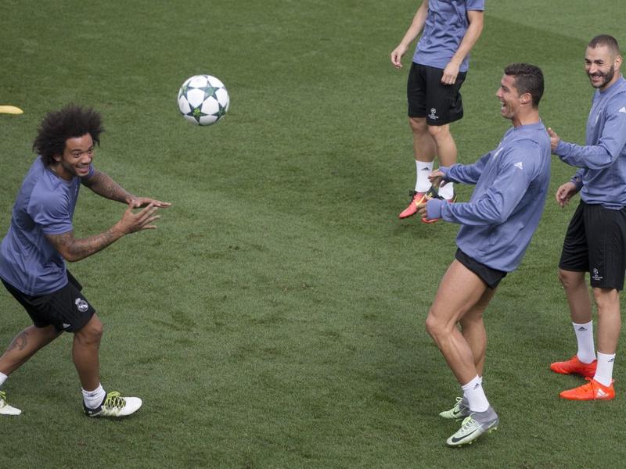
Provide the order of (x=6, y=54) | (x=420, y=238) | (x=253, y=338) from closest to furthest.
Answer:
(x=253, y=338), (x=420, y=238), (x=6, y=54)

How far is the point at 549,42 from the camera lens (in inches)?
1195

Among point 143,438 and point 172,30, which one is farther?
point 172,30

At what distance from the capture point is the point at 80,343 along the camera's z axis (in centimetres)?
1152

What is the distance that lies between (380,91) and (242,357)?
12815 mm

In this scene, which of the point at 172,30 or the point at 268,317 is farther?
the point at 172,30

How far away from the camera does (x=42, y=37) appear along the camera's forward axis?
93.8ft

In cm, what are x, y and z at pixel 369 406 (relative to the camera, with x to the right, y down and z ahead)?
(38, 116, 1244)

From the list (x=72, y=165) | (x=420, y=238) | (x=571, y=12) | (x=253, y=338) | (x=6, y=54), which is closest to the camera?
(x=72, y=165)

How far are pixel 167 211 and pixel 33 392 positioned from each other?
21.0ft

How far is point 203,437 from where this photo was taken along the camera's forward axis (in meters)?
11.5

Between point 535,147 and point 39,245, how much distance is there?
3.09 meters

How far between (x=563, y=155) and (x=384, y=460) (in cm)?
233

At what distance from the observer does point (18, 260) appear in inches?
446

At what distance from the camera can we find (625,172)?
1230 centimetres

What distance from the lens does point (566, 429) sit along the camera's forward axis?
1191 centimetres

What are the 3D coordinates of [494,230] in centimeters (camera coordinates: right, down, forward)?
(111, -2, 1114)

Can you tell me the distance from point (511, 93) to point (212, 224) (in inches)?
298

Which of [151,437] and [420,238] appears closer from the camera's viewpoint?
[151,437]

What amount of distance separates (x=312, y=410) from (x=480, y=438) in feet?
3.97

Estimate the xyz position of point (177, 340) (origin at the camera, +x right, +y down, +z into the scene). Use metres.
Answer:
(-1.04, 0.81, 14.09)

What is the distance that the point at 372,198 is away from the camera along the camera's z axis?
1972cm

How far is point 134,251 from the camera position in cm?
1723
